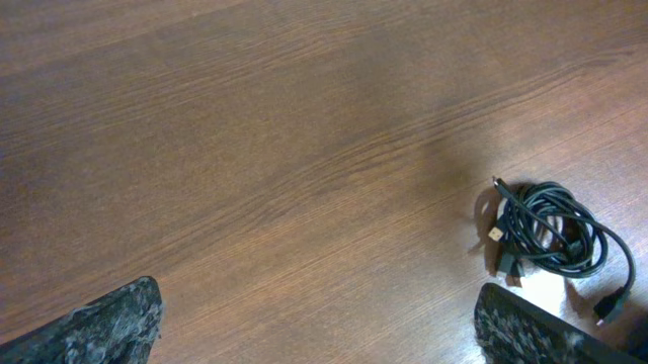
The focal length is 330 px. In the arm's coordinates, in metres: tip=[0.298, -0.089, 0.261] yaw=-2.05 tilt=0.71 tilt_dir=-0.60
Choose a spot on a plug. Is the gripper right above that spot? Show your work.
Plug: pixel (609, 308)
Where the gripper would land: (296, 275)
Offset right in the picture ≈ 0.357 m
Offset up in the picture ≈ -0.034 m
Picture right, in the arm's axes = (cos(yaw), sin(yaw)) = (cos(-2.05), sin(-2.05)) = (-0.461, -0.887)
Picture up, in the arm's axes = (-sin(yaw), cos(yaw)) = (0.887, -0.461)
Move = offset right × picture right + offset up × picture up = 0.357 × (-0.461, -0.887) + (-0.034) × (0.887, -0.461) = (-0.195, -0.301) m
Goal = tip + move = (0.298, -0.089) + (-0.195, -0.301) = (0.103, -0.390) m
Length of the move = √((-0.195)² + (-0.301)²) = 0.359 m
Lined up (within 0.02 m)? 0.359 ≥ 0.02, so no
